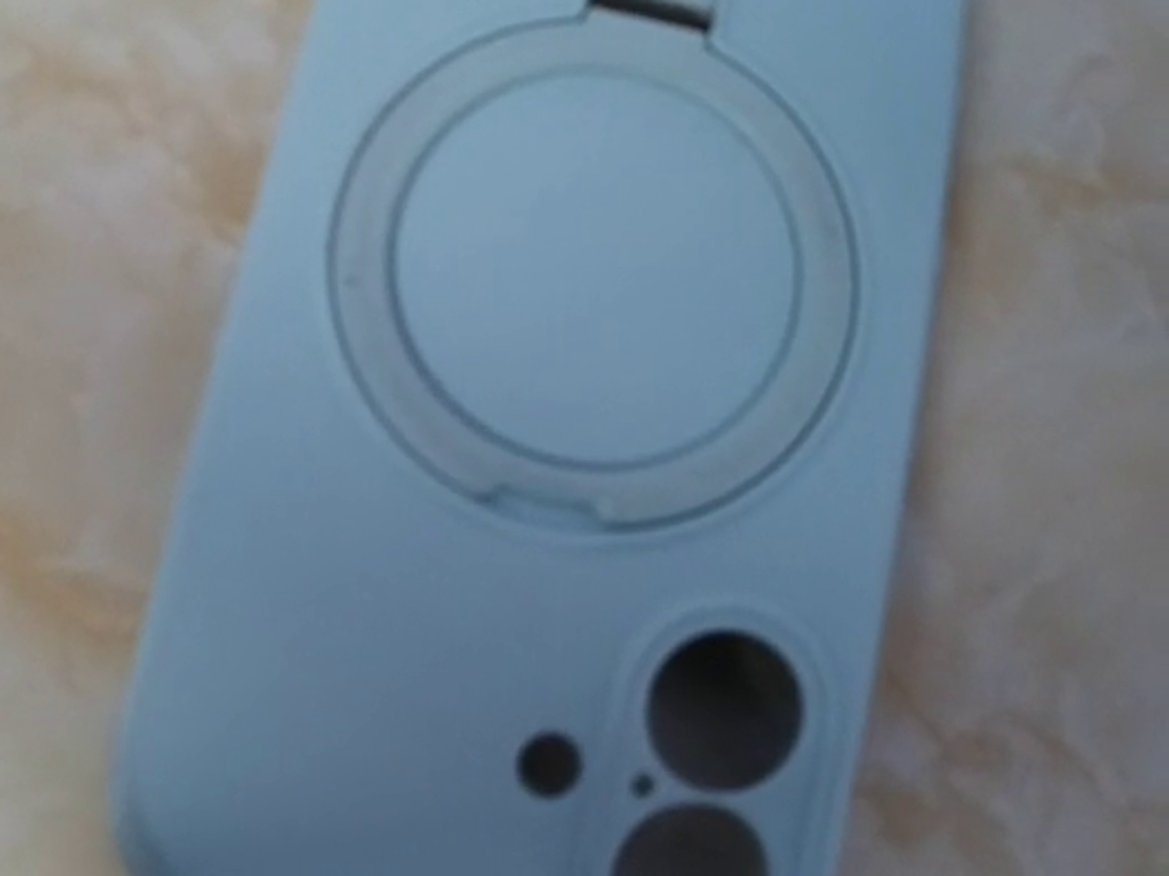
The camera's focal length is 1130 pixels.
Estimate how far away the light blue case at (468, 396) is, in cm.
12.1
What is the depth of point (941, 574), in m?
0.13
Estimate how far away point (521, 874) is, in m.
0.11
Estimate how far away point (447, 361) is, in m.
0.12
